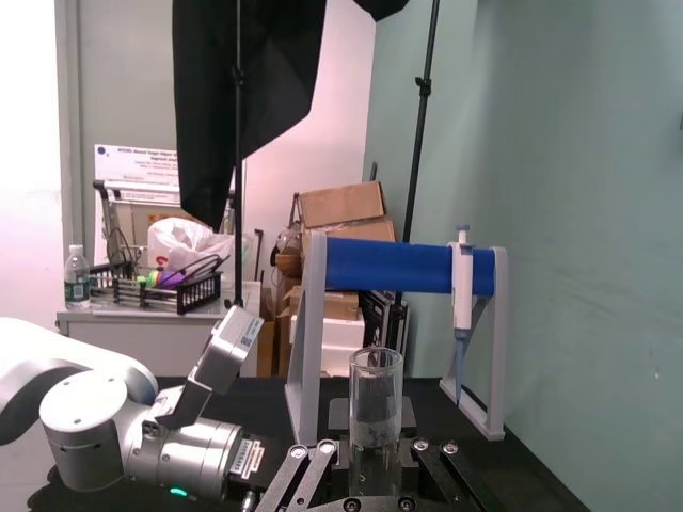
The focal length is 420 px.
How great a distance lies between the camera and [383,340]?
1708 mm

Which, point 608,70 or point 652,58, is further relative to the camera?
point 608,70

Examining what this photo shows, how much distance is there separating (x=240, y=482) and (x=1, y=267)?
2.865 metres

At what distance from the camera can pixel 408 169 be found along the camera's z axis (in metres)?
1.943

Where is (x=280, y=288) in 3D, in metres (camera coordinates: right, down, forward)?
(-0.362, 0.143, 2.325)

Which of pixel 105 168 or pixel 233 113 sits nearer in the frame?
pixel 233 113

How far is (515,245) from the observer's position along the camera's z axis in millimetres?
1106

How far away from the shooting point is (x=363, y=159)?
273.0 cm

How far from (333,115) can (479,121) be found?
1.496 meters

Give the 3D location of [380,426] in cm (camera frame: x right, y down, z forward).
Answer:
(1.2, 5.6, 14.4)

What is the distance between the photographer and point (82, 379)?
33.9cm

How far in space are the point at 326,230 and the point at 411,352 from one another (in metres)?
0.636

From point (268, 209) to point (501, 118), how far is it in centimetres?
174.9

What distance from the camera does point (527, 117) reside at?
3.547 feet

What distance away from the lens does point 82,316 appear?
113.1 cm

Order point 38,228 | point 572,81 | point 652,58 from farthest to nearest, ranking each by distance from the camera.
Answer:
point 38,228 > point 572,81 > point 652,58

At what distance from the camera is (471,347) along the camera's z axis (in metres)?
1.304

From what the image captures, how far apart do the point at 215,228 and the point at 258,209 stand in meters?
1.485

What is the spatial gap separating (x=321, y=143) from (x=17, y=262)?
194.5 cm

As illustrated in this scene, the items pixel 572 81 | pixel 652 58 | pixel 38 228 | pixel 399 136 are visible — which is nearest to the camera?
pixel 652 58

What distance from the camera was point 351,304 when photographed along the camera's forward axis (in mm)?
1816

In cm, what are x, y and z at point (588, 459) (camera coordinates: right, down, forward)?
(49.1, 39.8, 84.3)

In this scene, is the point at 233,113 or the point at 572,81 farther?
the point at 233,113
